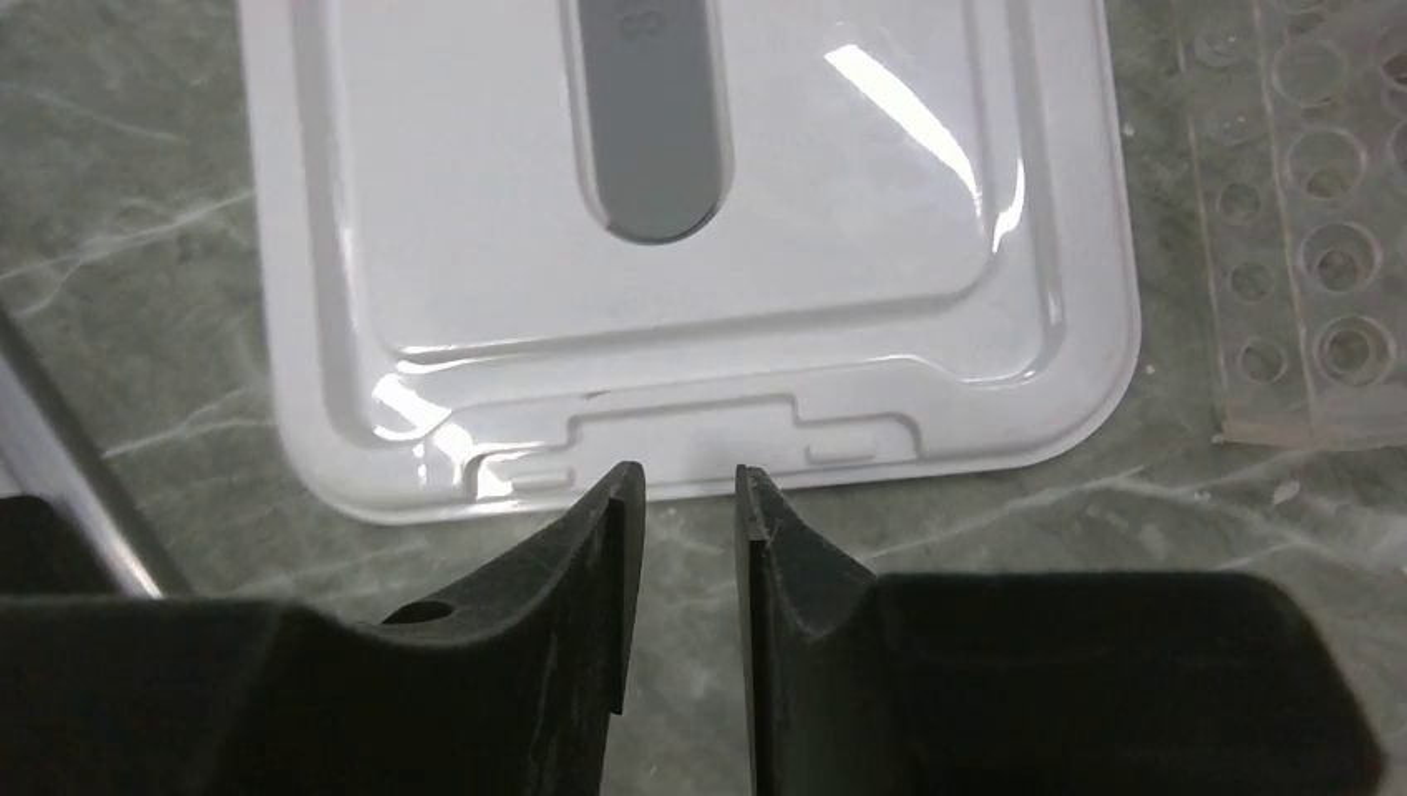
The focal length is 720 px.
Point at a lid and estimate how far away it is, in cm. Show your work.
Pixel: (691, 236)
Edge pixels: (262, 266), (1123, 191)
Apparent size = √((1123 - 262)² + (266 - 191)²) = 864 px
Physical size ≈ 21.1 cm
Distance = focal length · physical size / apparent size = 720 · 21.1 / 864 = 17.6 cm
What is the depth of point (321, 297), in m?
0.181
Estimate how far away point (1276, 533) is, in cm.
17.2
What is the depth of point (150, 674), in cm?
3.2
